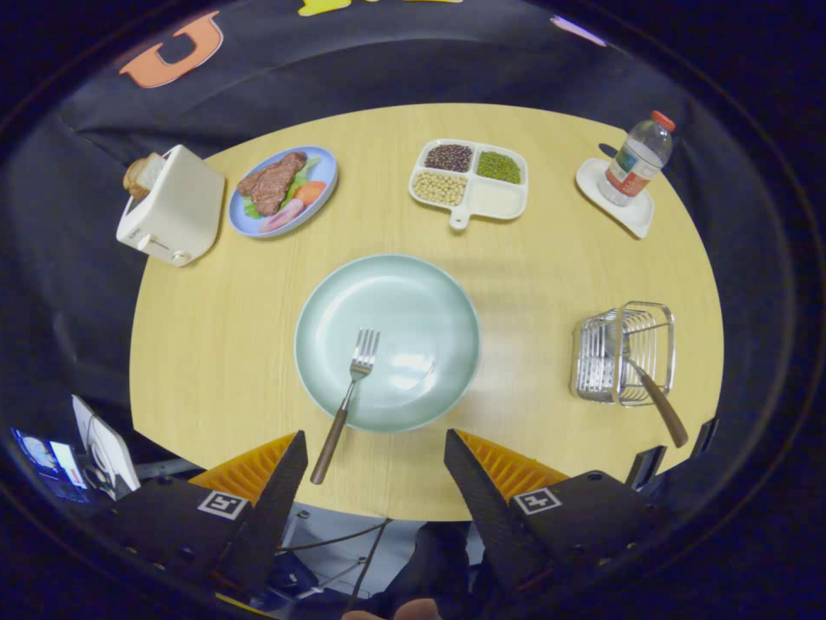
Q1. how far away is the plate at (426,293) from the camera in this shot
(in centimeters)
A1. It's 30.1 centimeters away.

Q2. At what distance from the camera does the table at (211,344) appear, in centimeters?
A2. That's 35.4 centimeters.

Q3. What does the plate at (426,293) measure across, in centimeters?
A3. Somewhere near 20.0 centimeters.

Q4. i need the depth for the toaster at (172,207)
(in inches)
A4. Its depth is about 11.2 inches.

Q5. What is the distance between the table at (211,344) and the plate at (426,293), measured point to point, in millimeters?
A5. 317 millimeters or so.

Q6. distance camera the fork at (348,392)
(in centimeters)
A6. Around 28.1 centimeters.

